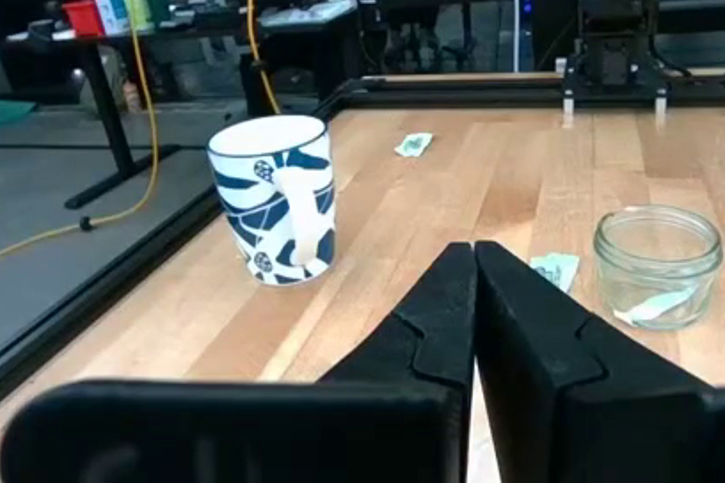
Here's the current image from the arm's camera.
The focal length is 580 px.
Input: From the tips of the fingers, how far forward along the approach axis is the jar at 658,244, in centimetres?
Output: 24.1
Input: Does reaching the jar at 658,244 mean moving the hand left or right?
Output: right
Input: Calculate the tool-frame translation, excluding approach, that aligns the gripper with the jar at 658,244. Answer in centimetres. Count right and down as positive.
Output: 15.2, 11.9
